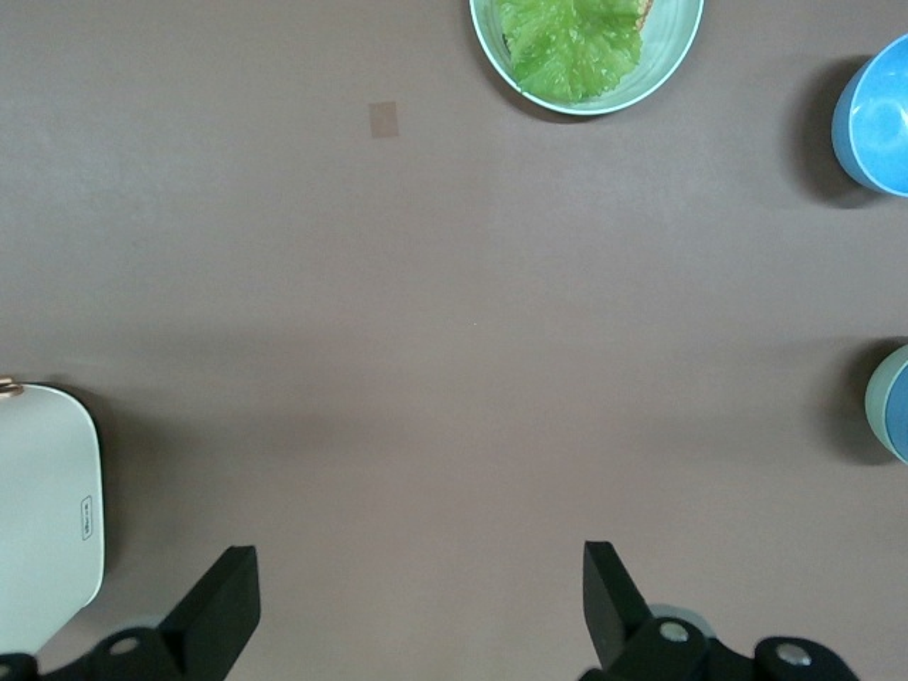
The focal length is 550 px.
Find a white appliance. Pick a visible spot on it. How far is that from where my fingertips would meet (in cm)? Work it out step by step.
Where the fingertips would meet: at (423, 554), depth ≈ 16.4 cm
White appliance: at (51, 504), depth ≈ 45.7 cm
Forward = object depth − fingertip depth = 45.7 − 16.4 = 29.3 cm
Right of the fingertips ≈ -33.1 cm
Down from the fingertips ≈ 7.0 cm
Distance = √(forward² + right² + down²) = √(29.3² + (-33.1)² + 7.0²) = 44.8 cm
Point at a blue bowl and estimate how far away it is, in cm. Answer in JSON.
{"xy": [871, 109], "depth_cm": 48.6}
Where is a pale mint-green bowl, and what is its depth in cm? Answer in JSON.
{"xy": [673, 21], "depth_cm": 46.8}
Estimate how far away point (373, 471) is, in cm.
54.7
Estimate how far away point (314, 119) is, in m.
0.484
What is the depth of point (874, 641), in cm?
60.8
